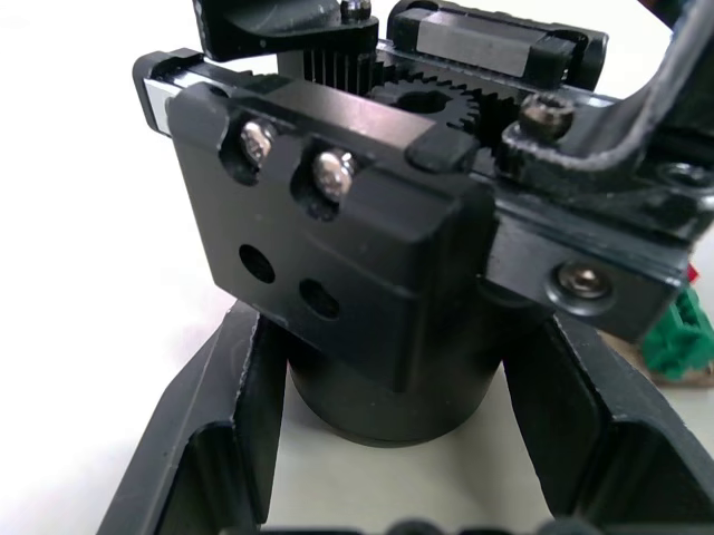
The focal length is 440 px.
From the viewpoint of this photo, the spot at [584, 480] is 63 mm away.
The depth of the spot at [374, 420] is 77 mm.
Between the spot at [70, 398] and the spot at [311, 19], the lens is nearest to the spot at [311, 19].
